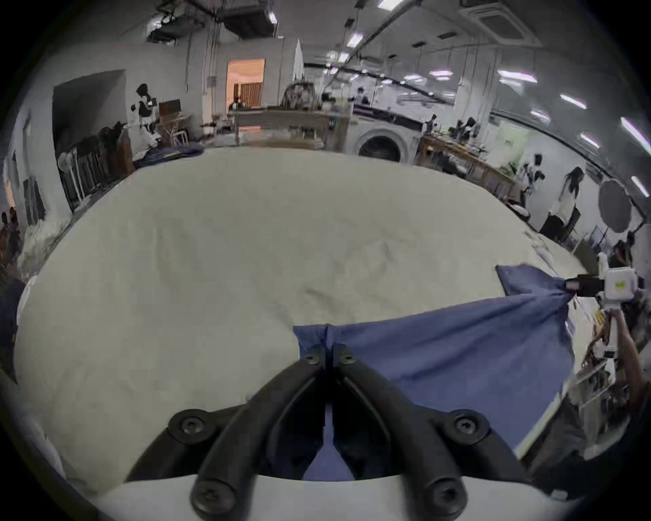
<question>nearer the camera? the spot at pixel [335, 265] or the spot at pixel [173, 326]</question>
<answer>spot at pixel [173, 326]</answer>
<question>Where along the depth axis is the spot at pixel [350, 206], counting from the camera? Measure in mm. Roughly is fine. Number only.</question>
<answer>432</answer>
<question>Which is closer: the spot at pixel [463, 155], the spot at pixel [281, 267]?</question>
<answer>spot at pixel [281, 267]</answer>
<question>depth check: the spot at pixel [211, 246] vs the spot at pixel [283, 346], which is farther</question>
<answer>spot at pixel [211, 246]</answer>
<question>Please give distance of the spot at pixel [211, 246] from the spot at pixel [463, 155]. Measure in mm. Roughly is fine. Number only.</question>
<answer>1979</answer>
<question>How much is the distance from the spot at pixel [350, 206] to the spot at pixel [335, 265]? Measure in mm. Roughly is fine. Number only.</question>
<answer>198</answer>
